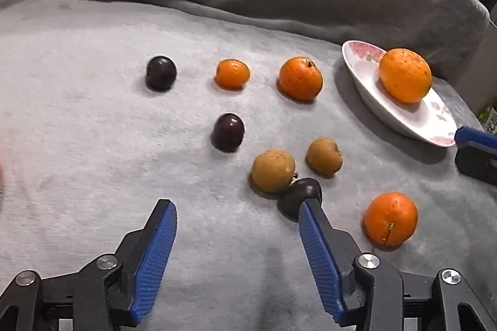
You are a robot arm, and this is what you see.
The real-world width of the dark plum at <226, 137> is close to 0.8 inches.
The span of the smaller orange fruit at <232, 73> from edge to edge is 1.1 inches.
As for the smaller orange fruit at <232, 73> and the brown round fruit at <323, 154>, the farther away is the smaller orange fruit.
